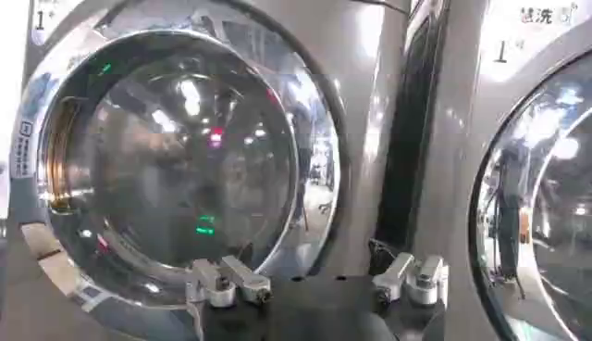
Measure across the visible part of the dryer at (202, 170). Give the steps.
Physical span ≈ 61.1 cm
Edges: (10, 170), (383, 170)
Span in the image = 383 - 10 = 373 px
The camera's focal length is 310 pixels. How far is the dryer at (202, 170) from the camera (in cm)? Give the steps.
Distance from the camera = focal length · physical span / span in the image = 310 · 61.1 / 373 = 50.8 cm
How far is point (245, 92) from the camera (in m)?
0.512
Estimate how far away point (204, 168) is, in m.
0.549
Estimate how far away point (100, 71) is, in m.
0.503
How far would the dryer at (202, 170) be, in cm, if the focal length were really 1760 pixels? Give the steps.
Distance from the camera = focal length · physical span / span in the image = 1760 · 61.1 / 373 = 288.3 cm
